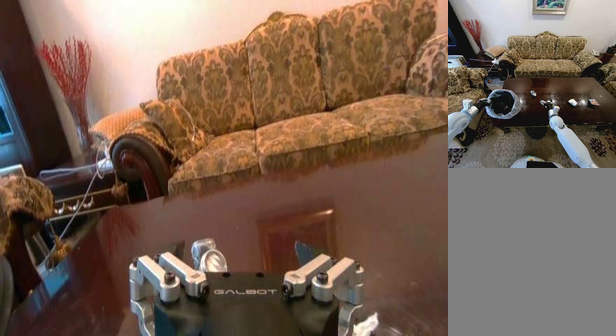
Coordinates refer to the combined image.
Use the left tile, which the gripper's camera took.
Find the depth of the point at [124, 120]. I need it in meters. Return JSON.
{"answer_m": 1.747}
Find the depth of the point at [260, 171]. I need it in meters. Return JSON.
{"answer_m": 1.208}
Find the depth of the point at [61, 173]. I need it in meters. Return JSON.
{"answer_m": 1.649}
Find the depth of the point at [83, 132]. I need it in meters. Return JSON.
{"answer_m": 2.047}
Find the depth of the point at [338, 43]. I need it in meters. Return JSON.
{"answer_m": 1.577}
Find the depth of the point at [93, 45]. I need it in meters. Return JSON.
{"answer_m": 2.040}
